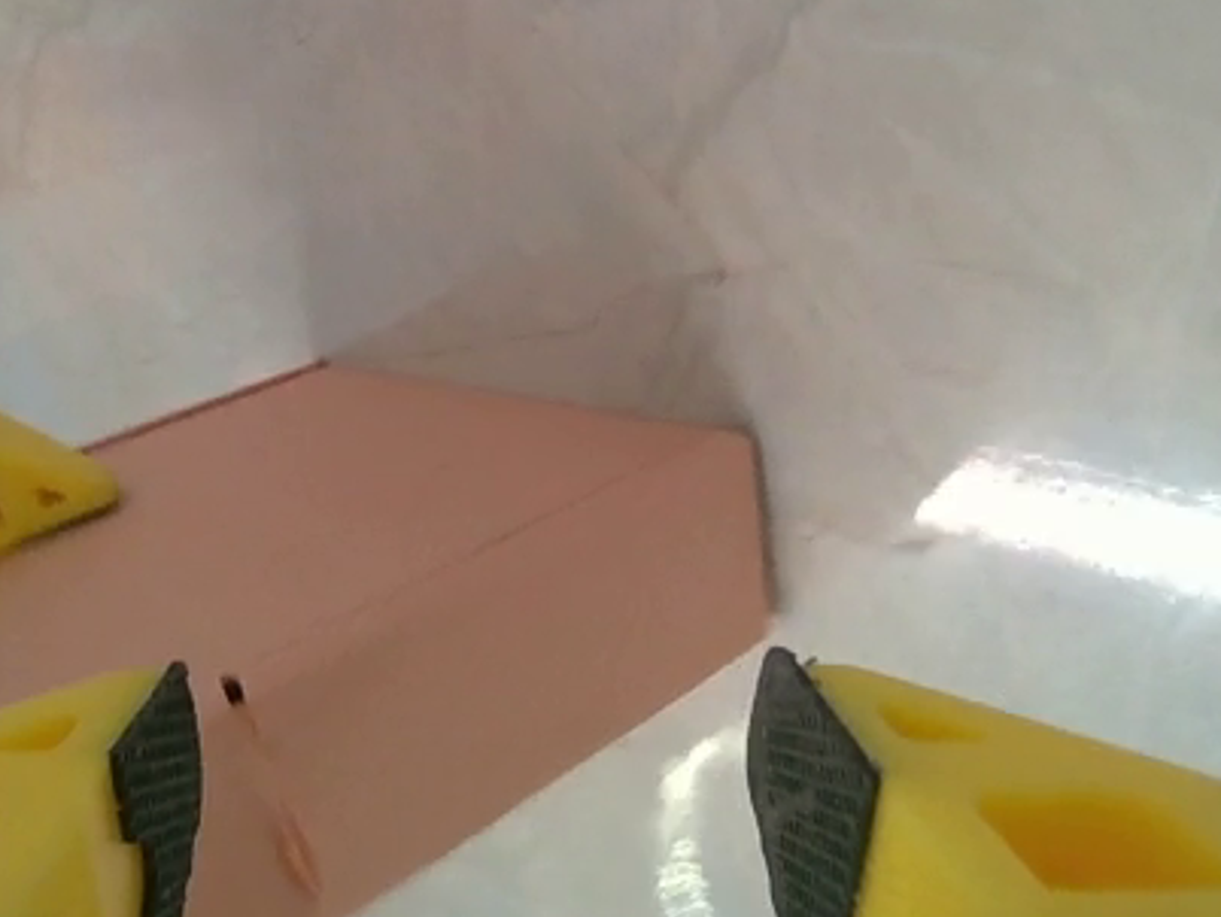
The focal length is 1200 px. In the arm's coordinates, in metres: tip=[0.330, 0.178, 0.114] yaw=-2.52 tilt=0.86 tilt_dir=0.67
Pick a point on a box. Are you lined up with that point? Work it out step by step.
Box: at (472, 551)
Going straight down, the gripper lands at: (1104, 280)
Offset right in the picture ≈ -0.057 m
Offset up in the picture ≈ -0.049 m
Picture right, in the arm's axes = (cos(yaw), sin(yaw)) = (cos(-2.52), sin(-2.52)) = (-0.813, -0.582)
Picture up, in the arm's axes = (-sin(yaw), cos(yaw)) = (0.582, -0.813)
Move = offset right × picture right + offset up × picture up = -0.057 × (-0.813, -0.582) + (-0.049) × (0.582, -0.813) = (0.018, 0.073) m
Target = tip + move = (0.330, 0.178) + (0.018, 0.073) = (0.348, 0.251) m
Distance to move = √(0.018² + 0.073²) = 0.075 m
Lined up (within 0.02 m)? 0.075 ≥ 0.02, so no
